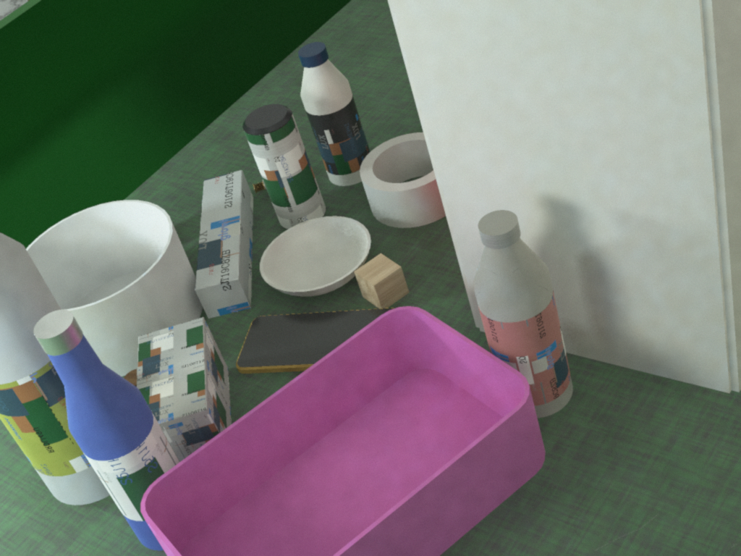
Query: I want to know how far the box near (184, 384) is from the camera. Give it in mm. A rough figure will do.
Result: ~962mm
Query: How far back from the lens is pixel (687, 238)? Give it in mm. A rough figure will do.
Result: ~807mm
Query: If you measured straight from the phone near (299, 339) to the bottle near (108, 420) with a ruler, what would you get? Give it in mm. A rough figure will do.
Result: ~270mm
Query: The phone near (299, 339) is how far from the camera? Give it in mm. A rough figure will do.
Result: ~1063mm
